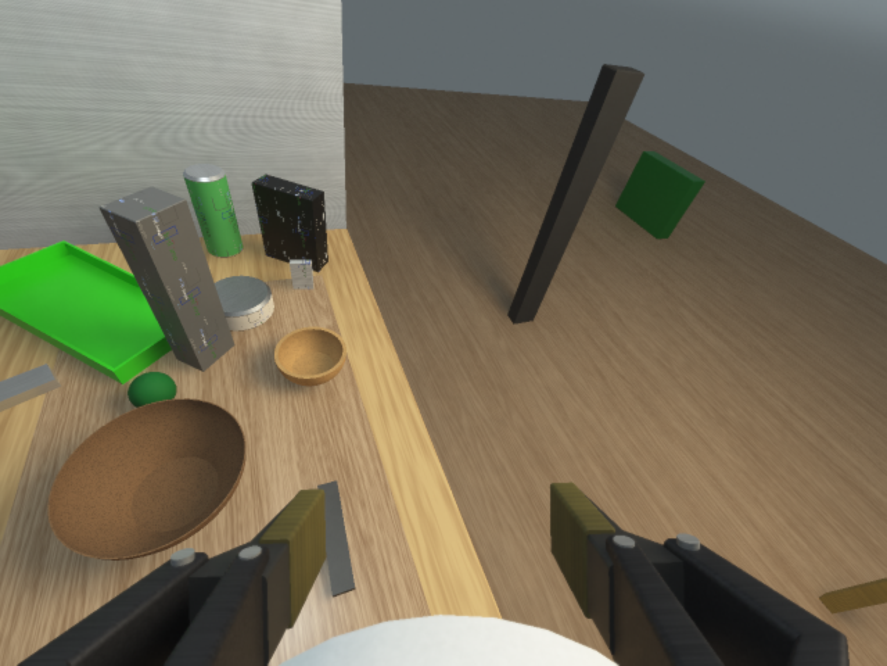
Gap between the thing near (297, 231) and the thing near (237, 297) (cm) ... 8.7
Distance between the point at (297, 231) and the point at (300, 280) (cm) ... 7.7
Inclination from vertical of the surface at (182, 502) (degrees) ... 90
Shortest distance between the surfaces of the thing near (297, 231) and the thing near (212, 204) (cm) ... 3.8
